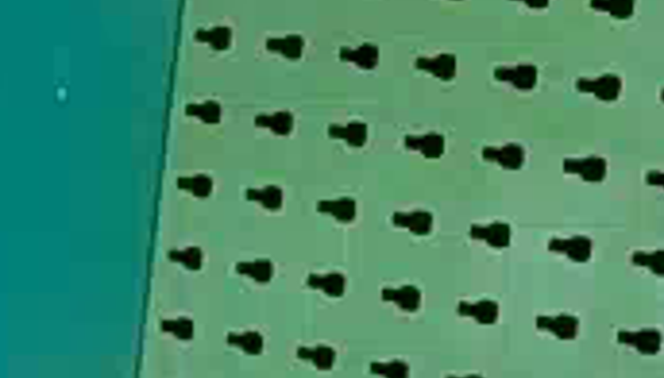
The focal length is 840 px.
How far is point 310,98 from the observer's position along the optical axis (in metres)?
0.55

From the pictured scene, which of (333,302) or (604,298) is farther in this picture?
(333,302)

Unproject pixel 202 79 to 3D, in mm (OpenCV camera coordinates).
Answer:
(-87, -74, 568)

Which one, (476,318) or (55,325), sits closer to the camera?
(55,325)

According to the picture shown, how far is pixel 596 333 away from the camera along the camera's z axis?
519 millimetres

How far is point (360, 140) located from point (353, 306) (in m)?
0.11

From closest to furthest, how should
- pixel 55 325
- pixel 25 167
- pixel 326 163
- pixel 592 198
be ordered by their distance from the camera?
pixel 25 167 < pixel 55 325 < pixel 592 198 < pixel 326 163

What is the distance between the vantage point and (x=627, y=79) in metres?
0.51

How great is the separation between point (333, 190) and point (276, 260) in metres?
0.06

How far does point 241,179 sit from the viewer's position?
0.56 m

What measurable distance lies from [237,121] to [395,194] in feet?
0.39

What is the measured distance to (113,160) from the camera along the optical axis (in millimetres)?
514

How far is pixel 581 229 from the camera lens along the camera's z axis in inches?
20.34

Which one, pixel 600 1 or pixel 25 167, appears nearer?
pixel 25 167

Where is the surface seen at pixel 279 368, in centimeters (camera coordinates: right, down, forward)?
(-3.5, 12.3, 56.6)

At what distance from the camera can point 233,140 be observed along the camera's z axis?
0.56 metres

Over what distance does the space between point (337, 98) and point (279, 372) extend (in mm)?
189

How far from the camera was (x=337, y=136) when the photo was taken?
55.1cm

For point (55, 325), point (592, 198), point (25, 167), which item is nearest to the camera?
point (25, 167)

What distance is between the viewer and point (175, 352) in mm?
582

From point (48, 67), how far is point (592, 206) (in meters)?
0.33

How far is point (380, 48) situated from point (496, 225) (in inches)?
5.43

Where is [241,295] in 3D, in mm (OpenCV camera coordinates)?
(-62, 73, 569)
